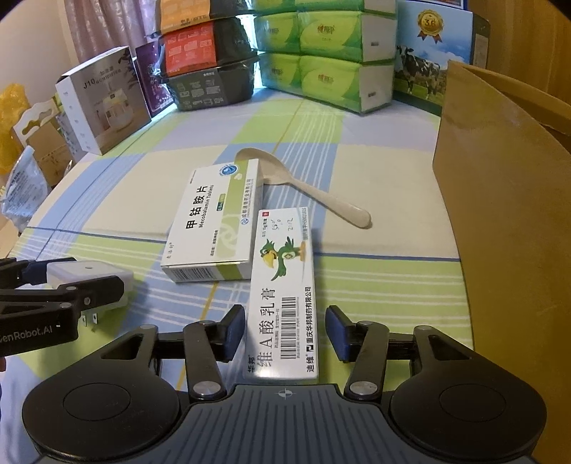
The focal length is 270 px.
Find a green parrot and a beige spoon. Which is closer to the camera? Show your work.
Green parrot: at (288, 252), depth ≈ 17.4 cm
Beige spoon: at (276, 174), depth ≈ 25.9 cm
Comparison: 17.4 < 25.9
Closer: green parrot
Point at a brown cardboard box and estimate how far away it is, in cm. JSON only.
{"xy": [502, 168], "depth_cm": 11.0}
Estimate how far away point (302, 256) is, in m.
0.171
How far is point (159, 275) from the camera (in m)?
0.208
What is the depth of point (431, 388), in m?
0.052
